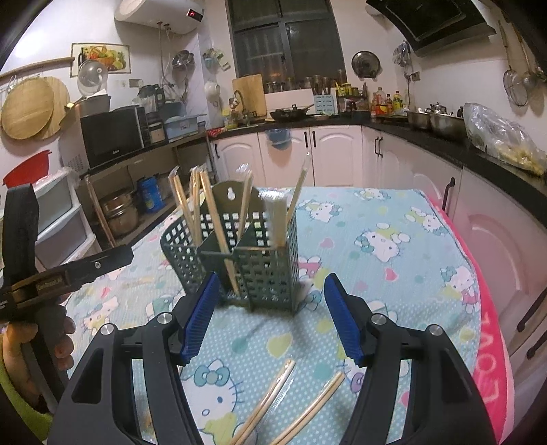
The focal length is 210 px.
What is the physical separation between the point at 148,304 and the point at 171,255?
12.4cm

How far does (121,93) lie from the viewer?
1.01 m

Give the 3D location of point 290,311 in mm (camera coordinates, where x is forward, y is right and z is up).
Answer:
(266, 25, -116)

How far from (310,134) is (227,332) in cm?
153.3

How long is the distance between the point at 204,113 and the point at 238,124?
14.53 inches

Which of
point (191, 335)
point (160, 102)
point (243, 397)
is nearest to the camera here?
point (191, 335)

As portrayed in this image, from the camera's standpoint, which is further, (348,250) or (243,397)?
(348,250)

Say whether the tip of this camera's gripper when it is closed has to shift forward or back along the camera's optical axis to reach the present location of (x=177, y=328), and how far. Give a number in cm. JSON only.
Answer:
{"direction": "back", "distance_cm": 5.8}

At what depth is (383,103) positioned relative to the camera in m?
1.37

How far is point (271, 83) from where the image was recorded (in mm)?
1829

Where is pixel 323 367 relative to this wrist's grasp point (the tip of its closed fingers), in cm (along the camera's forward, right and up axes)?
(5.8, 5.5, -12.0)

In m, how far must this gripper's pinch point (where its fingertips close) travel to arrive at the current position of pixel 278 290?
0.13

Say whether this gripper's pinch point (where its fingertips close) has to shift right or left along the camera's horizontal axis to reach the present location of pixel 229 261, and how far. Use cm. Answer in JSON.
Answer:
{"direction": "left", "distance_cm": 5.3}

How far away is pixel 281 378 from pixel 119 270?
43.0 centimetres

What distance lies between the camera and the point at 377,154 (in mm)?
1118

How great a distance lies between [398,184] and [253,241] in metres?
0.84

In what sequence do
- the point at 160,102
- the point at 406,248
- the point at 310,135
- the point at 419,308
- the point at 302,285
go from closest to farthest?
1. the point at 419,308
2. the point at 302,285
3. the point at 406,248
4. the point at 160,102
5. the point at 310,135

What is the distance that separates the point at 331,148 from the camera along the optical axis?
150.5 cm

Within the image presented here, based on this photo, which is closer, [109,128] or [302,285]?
[302,285]

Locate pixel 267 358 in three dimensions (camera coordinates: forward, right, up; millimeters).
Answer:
(209, -5, -155)

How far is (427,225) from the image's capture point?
379 millimetres

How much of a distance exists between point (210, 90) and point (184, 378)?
217.3 cm

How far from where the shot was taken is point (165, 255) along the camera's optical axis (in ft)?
0.88

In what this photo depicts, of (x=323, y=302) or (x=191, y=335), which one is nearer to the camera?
(x=191, y=335)

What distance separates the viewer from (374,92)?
1534 mm

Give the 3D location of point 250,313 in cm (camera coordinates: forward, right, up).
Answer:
(27.1, -3.0, -12.1)

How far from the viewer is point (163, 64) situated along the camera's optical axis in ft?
4.31
